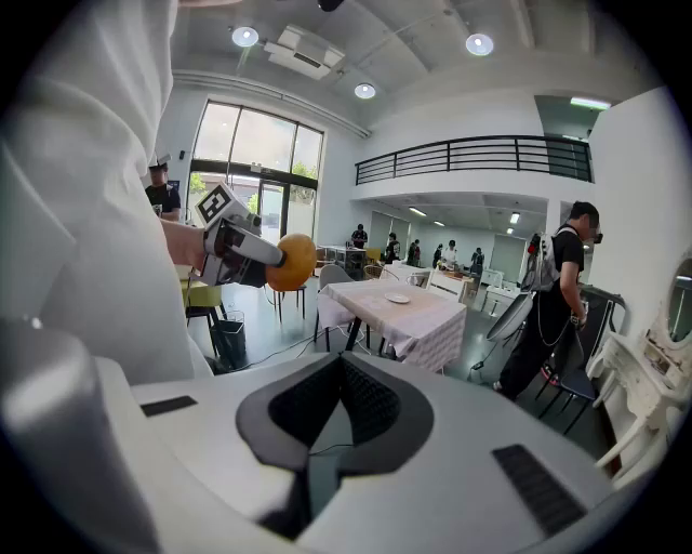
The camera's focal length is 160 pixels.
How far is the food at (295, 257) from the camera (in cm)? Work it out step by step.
True size ~ 9.1 cm
Endpoints: (280, 291), (306, 234)
Apparent size = sqrt((306 - 280)**2 + (291 - 234)**2) = 63 px
Depth = focal length * true size / apparent size = 160 * 9.1 / 63 = 23.1 cm
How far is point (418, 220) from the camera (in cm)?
679.0
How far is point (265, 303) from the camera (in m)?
2.43
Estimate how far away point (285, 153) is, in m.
3.86
